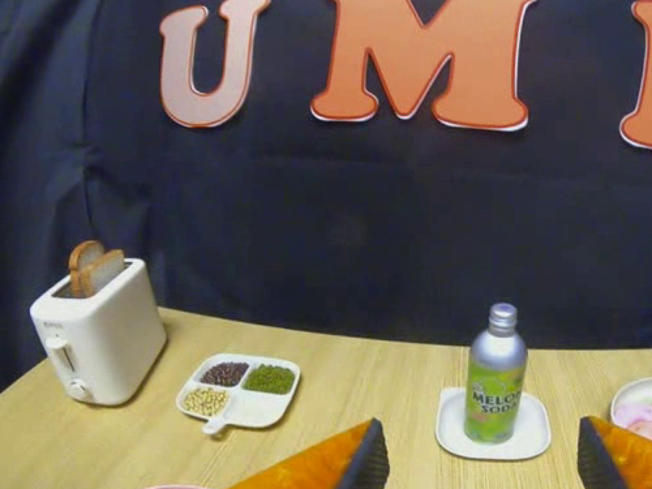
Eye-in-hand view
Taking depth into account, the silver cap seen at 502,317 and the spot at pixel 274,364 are 14.6 in apart.
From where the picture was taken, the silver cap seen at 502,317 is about 14.7 in away.
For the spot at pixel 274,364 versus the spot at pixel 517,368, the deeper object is the spot at pixel 274,364.
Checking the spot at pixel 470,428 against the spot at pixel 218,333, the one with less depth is the spot at pixel 470,428.
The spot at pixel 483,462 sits 15.5 in from the camera.
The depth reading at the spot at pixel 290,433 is 19.2 in.
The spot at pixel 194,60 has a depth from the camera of 30.7 in.
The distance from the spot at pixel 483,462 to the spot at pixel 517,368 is 5.7 in.
